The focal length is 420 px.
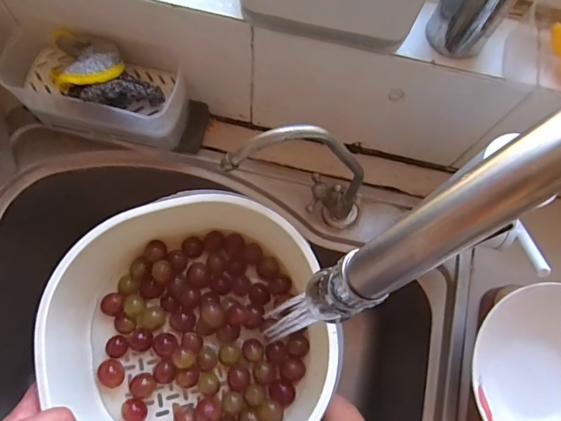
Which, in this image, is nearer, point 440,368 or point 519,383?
point 519,383

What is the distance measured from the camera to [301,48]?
437mm

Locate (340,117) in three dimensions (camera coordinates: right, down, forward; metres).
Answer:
(0.065, -0.100, 0.465)

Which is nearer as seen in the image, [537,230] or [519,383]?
[519,383]

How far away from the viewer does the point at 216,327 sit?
0.416 m

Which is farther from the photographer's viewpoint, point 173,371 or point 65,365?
point 173,371

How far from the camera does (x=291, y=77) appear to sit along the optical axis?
46.1 centimetres

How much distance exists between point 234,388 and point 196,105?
12.81 inches

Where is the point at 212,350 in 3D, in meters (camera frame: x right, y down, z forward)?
(-0.073, 0.148, 0.428)

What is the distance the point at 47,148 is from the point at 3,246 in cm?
12.7

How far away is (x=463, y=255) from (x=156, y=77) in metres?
0.403

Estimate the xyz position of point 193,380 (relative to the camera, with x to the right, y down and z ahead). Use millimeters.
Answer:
(-89, 172, 408)

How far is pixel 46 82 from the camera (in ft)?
1.479

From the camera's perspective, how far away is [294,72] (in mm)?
457

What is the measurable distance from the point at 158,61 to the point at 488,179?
1.343 feet

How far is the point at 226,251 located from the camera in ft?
1.487

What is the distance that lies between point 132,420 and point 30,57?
0.389m

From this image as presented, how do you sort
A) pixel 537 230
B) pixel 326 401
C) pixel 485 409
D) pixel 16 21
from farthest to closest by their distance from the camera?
pixel 537 230 > pixel 16 21 > pixel 485 409 > pixel 326 401

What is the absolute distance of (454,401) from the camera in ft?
1.449

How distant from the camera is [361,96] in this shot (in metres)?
0.438

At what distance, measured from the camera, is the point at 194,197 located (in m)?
0.398

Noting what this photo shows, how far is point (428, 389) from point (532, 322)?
129 millimetres

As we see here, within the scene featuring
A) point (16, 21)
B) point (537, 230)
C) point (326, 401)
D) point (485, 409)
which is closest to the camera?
point (326, 401)
